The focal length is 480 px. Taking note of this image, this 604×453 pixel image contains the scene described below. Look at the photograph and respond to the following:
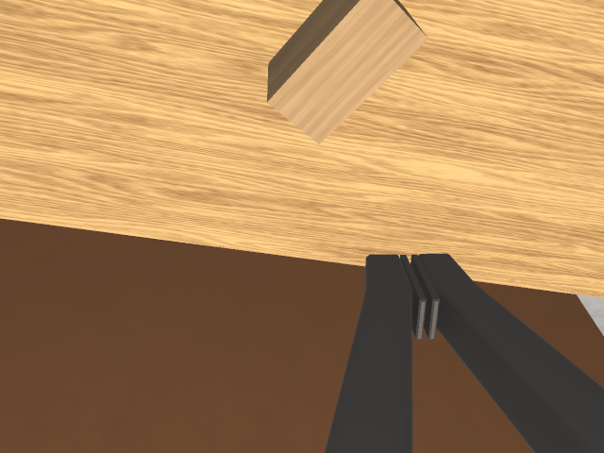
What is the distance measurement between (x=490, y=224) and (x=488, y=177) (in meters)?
0.055

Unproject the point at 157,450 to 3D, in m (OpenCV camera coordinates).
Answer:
(-0.178, 0.276, 0.592)

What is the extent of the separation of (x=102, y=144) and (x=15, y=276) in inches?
18.98

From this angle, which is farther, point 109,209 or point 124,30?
point 109,209

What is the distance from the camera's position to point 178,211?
0.431 m

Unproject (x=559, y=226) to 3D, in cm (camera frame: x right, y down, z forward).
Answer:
(24.7, 0.0, 46.2)

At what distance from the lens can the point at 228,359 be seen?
0.715 metres

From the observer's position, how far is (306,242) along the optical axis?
460 millimetres

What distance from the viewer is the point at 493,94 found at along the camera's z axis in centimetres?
37.3

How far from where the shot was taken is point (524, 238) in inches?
18.46

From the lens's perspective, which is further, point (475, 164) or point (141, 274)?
point (141, 274)

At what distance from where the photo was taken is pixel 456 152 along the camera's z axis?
40.5 cm

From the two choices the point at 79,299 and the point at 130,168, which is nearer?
the point at 130,168

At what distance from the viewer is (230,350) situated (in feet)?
2.388

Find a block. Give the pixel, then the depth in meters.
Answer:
[340, 61], 0.284 meters

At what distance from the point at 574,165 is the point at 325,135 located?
24.5 centimetres

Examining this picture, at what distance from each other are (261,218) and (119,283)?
44.1 cm

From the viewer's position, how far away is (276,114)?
1.234 ft
